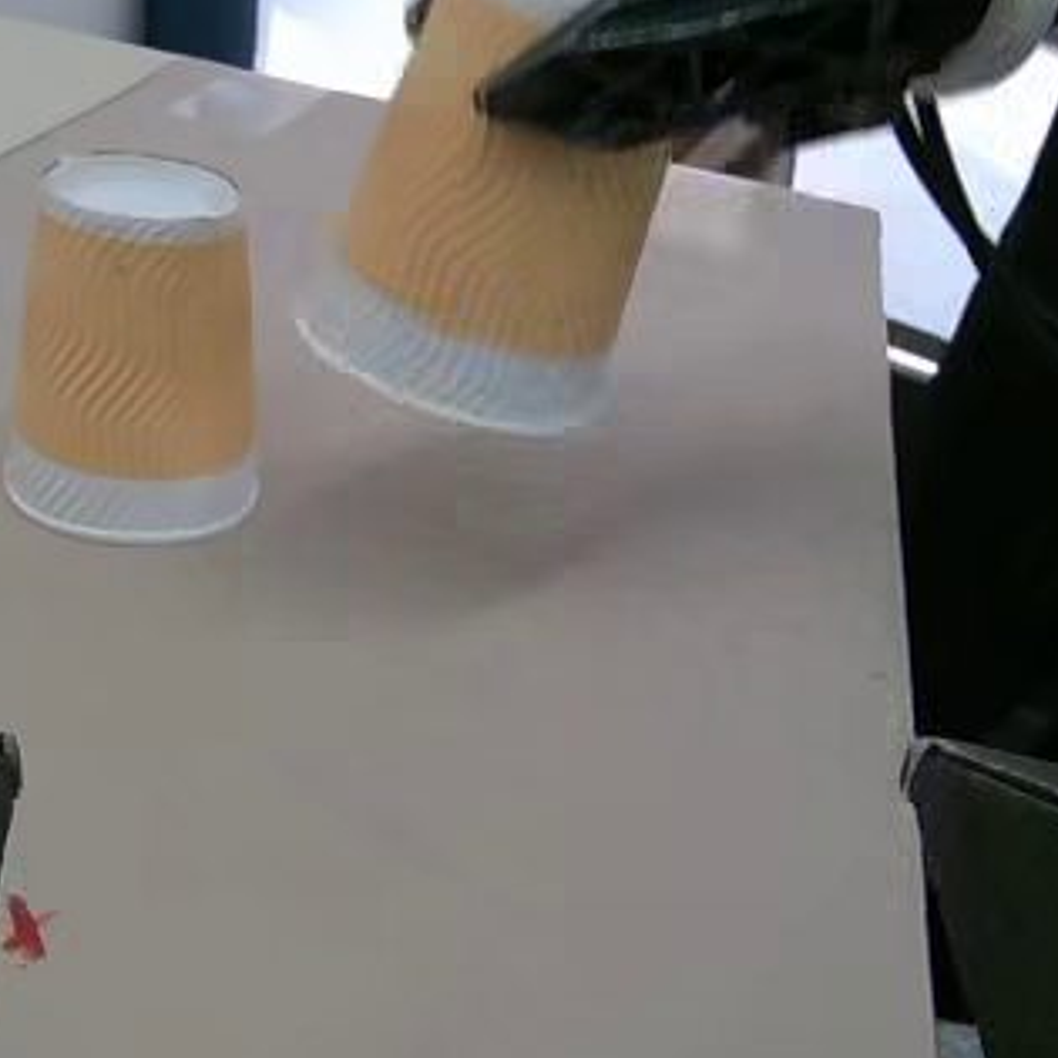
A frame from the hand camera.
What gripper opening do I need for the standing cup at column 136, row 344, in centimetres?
6.1 centimetres.

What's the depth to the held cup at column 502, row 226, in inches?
12.0 inches.

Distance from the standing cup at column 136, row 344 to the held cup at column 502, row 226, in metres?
0.096 metres.

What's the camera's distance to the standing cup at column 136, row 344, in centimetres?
33.5 centimetres.

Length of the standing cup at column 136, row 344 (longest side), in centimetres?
10.1 centimetres.

